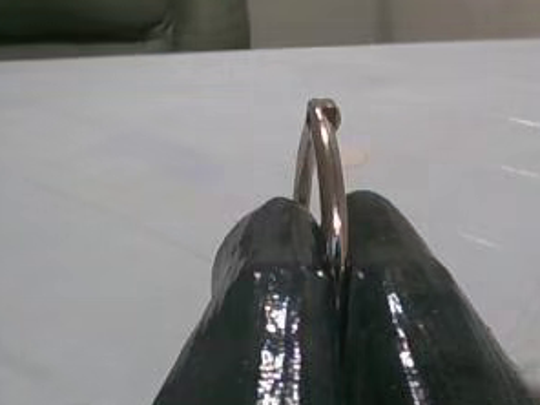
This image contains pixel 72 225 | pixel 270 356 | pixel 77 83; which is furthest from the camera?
pixel 77 83

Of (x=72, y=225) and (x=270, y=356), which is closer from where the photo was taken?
(x=270, y=356)

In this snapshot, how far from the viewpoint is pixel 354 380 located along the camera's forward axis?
69 millimetres

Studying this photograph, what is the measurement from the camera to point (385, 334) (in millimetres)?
69

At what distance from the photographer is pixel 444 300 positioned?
7.3 centimetres

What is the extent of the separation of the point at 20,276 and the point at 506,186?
0.278 m

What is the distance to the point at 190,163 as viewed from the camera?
19.03 inches

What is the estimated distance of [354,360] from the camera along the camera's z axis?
7.0 cm

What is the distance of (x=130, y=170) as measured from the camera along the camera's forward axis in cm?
47.0

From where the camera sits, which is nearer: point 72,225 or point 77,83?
point 72,225

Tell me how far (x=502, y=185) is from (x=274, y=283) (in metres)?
0.397

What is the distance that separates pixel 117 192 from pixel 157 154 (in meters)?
0.072

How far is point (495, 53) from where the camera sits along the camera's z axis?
2.663 feet

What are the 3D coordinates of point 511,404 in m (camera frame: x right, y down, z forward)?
(0.021, 0.017, 0.065)

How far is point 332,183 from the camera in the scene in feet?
0.325

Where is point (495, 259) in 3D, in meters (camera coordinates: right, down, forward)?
(0.107, 0.027, 0.355)

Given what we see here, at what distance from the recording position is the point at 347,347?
7.2cm

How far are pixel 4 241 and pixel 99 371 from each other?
13.3cm

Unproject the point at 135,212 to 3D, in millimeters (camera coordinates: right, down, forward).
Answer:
(-75, 5, 407)

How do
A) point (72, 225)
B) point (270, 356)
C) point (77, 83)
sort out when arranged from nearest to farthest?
point (270, 356) < point (72, 225) < point (77, 83)

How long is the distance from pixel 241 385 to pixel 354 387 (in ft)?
0.038
